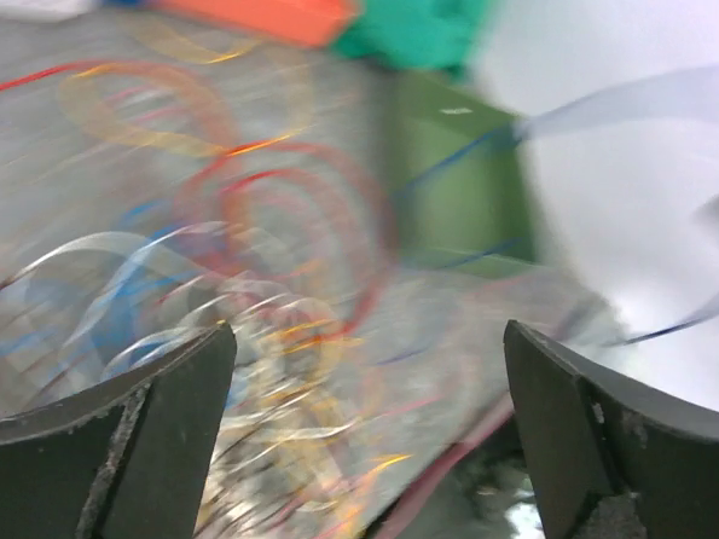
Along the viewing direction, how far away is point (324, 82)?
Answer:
0.499 m.
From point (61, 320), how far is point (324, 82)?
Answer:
0.335 m.
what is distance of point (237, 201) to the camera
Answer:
0.405 m.
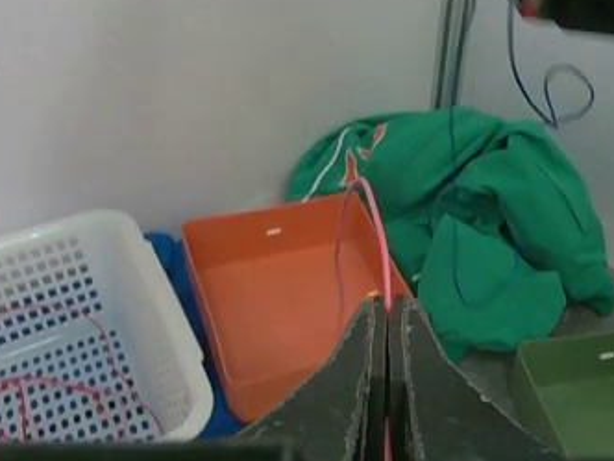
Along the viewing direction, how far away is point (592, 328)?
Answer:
0.708 m.
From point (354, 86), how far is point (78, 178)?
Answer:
0.331 m.
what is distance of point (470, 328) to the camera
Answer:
0.627 m.
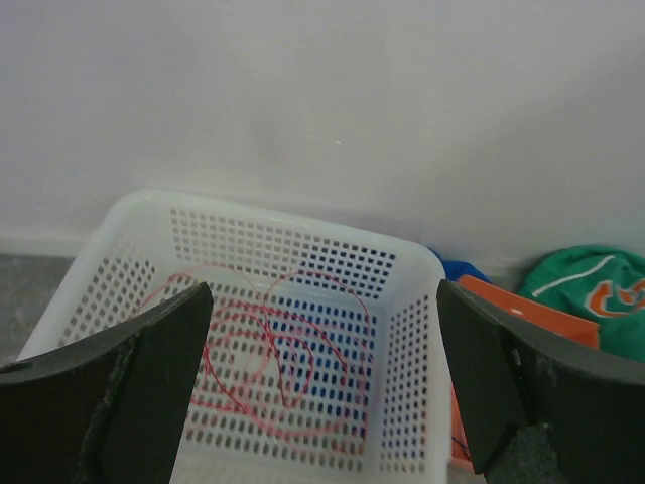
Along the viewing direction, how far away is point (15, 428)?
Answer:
0.056 m.
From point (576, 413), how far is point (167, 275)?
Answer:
0.459 m.
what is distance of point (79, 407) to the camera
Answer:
0.070 m.
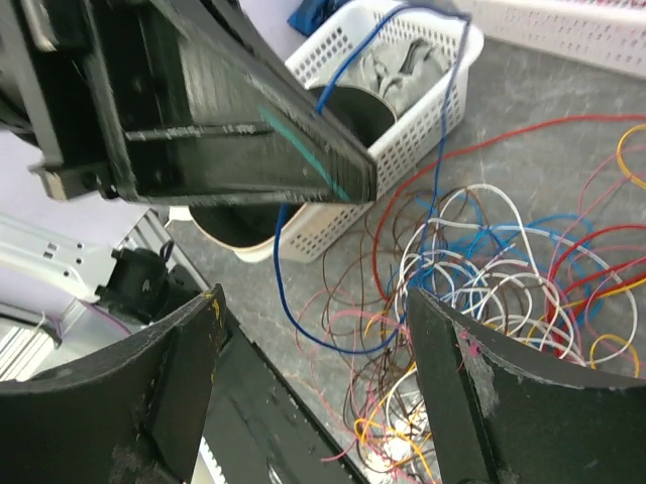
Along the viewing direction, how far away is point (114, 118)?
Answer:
0.125 m.
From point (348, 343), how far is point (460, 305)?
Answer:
0.126 m.
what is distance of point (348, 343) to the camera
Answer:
0.432 m.
